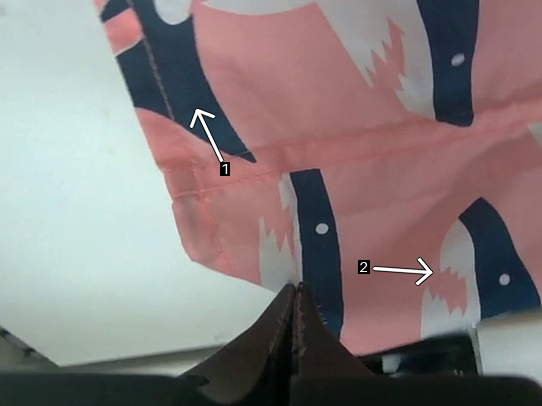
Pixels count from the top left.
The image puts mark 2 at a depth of 22 cm.
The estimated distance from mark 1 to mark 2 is 13 cm.
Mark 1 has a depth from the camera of 20 cm.
